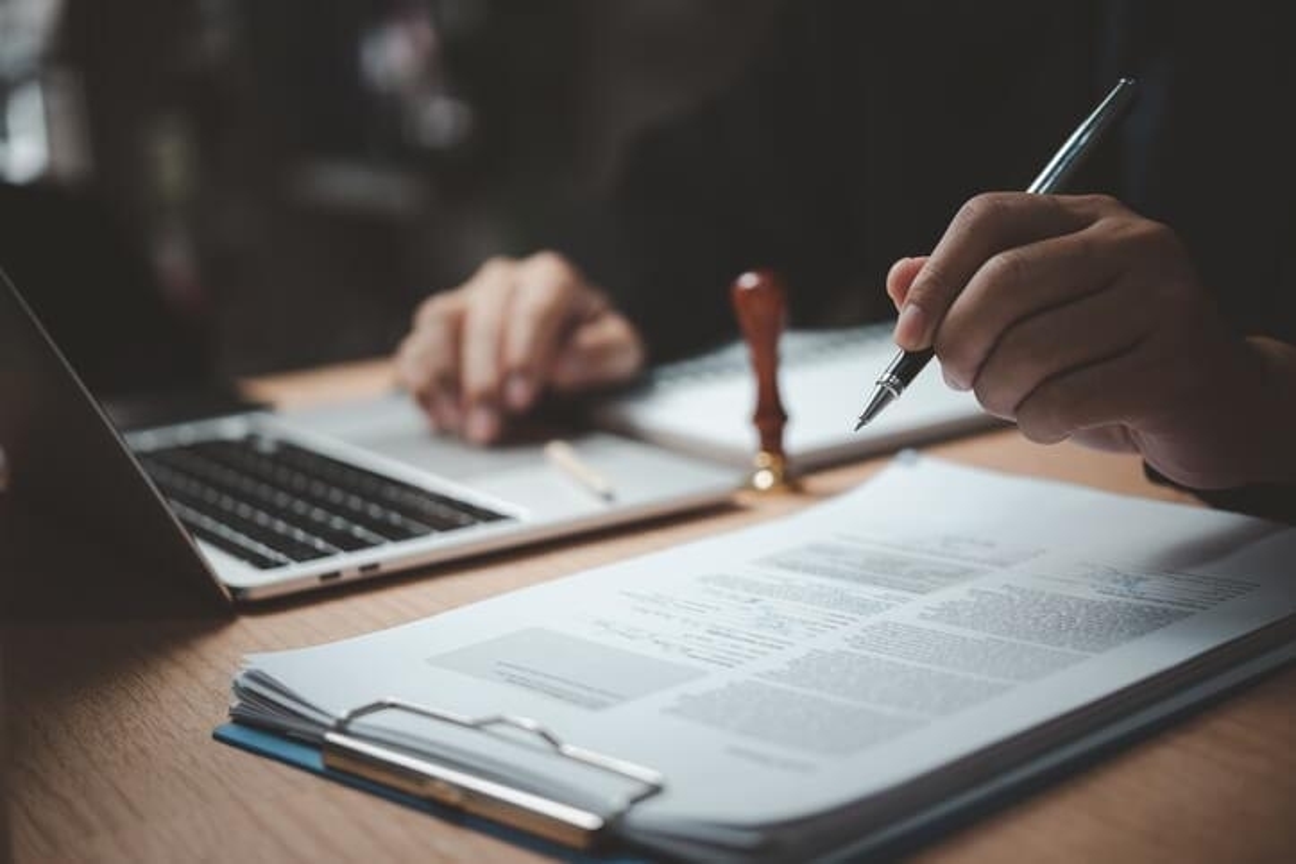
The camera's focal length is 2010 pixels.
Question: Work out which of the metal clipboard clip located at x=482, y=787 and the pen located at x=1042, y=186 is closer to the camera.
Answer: metal clipboard clip

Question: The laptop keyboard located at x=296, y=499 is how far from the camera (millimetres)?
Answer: 711

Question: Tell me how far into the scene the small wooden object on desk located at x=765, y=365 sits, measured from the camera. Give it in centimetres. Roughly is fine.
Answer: 75

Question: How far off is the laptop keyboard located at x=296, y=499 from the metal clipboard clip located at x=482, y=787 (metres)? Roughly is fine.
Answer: 0.25

